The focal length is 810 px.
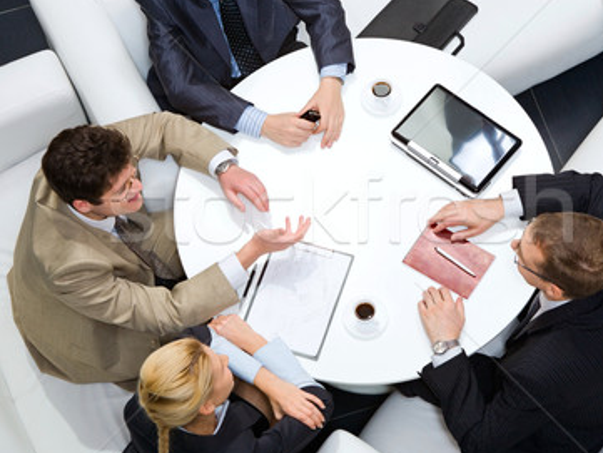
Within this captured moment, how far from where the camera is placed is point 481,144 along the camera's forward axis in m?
2.30

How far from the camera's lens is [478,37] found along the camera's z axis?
9.28 feet

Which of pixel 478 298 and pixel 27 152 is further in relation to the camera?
pixel 27 152

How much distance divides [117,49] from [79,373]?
3.34 feet

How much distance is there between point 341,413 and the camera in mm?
2857

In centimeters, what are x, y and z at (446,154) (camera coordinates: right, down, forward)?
(41, -20, 229)

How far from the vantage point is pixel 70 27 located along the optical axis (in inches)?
102

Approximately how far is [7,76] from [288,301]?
1.18 metres

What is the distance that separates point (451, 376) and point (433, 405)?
0.33 m

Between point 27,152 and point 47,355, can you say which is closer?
point 47,355

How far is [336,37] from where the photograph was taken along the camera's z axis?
2458mm

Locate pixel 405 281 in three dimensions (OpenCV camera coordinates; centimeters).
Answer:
(28, 15, 219)

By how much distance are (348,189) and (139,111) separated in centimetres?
71

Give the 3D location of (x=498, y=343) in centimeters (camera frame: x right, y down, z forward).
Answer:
(57, 34, 232)

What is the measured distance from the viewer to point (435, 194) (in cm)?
229

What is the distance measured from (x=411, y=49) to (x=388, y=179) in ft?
1.50

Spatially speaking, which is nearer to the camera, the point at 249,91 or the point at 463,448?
the point at 463,448

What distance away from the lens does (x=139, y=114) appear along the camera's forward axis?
2.53m

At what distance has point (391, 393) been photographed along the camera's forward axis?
2427 millimetres

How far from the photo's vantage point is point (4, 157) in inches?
106

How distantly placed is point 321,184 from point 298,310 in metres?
0.38
